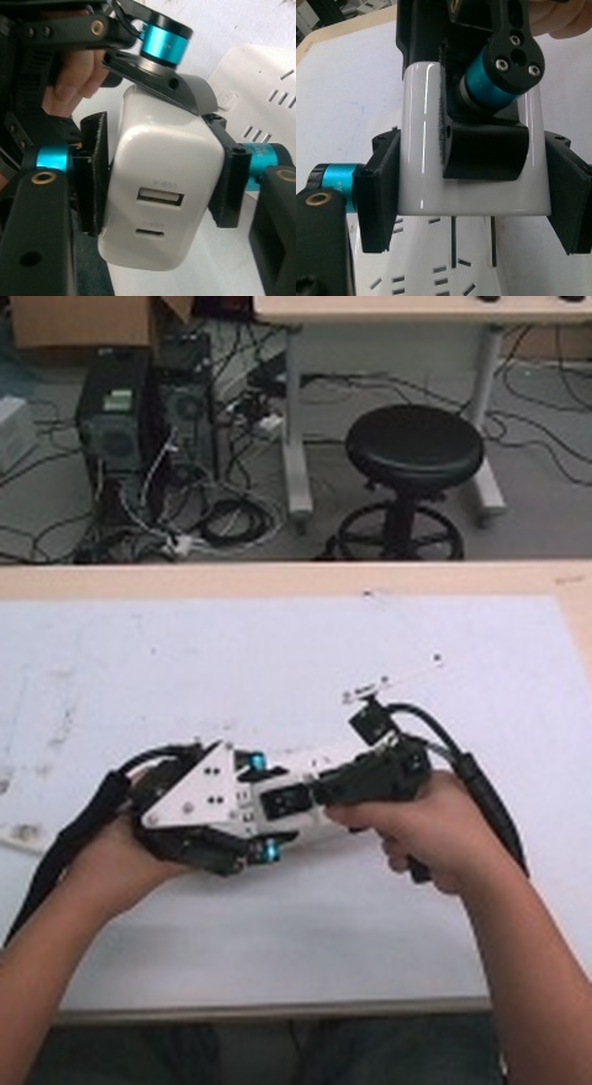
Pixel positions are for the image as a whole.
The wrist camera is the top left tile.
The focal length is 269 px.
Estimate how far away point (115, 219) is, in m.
0.089
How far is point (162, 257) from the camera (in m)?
0.090
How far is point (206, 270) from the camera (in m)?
0.174
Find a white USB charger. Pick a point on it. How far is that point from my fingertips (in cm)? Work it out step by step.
Where the fingertips would meet: pixel (150, 163), depth ≈ 11.2 cm
White USB charger: pixel (164, 153), depth ≈ 8.1 cm
Forward = object depth - fingertip depth = 8.1 - 11.2 = -3.1 cm
Right of the fingertips ≈ 0.2 cm
Down from the fingertips ≈ -0.5 cm
Total distance = √(forward² + right² + down²) = √((-3.1)² + 0.2² + (-0.5)²) = 3.1 cm
